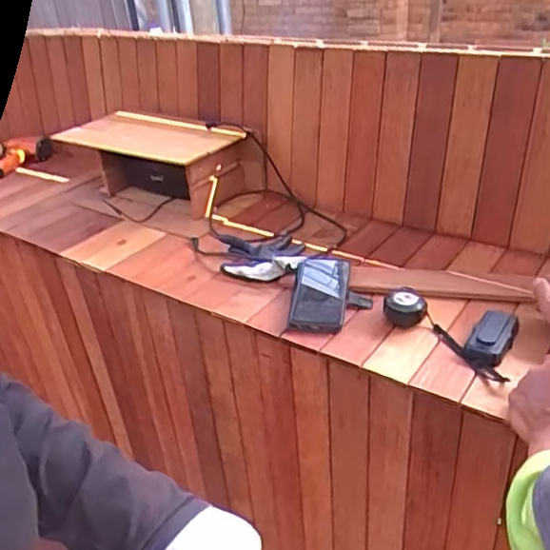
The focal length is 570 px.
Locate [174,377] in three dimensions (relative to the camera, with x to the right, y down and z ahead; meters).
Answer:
(-0.200, 0.204, 1.136)

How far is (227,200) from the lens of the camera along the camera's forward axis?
1.32 meters

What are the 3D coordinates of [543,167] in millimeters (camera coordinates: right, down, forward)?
(504, -201, 1071)

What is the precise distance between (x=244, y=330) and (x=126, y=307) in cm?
32.0

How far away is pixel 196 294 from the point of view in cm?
95.0

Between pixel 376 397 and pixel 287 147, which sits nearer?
pixel 376 397

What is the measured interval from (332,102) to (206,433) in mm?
728

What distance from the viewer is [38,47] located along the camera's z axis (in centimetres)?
165.9

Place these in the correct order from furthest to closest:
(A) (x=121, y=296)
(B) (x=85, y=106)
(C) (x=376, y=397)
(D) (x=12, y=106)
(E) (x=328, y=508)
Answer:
1. (D) (x=12, y=106)
2. (B) (x=85, y=106)
3. (A) (x=121, y=296)
4. (E) (x=328, y=508)
5. (C) (x=376, y=397)

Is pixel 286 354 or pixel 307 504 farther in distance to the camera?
pixel 307 504

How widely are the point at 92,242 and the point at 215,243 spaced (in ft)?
0.88

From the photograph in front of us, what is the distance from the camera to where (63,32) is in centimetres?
162.0

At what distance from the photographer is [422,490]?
2.796 feet

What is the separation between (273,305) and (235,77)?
0.62 m

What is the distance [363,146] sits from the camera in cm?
117.0

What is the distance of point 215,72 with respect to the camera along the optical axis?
51.85 inches

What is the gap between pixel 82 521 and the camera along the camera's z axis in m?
0.44

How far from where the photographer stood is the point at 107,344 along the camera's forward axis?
124.4 cm

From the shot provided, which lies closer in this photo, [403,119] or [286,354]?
[286,354]

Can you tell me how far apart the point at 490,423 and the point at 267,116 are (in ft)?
2.75

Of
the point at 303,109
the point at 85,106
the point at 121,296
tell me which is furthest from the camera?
the point at 85,106

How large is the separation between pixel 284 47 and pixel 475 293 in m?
0.67

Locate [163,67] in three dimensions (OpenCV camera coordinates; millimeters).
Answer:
(-275, -512, 1406)
